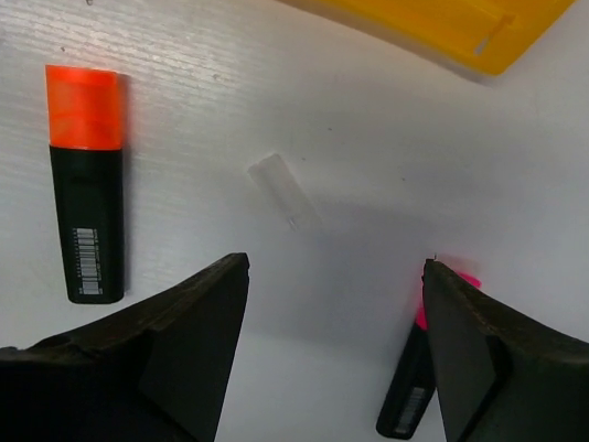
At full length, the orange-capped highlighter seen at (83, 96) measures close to 103 mm.
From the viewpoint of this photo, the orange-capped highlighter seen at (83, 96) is 173 mm away.
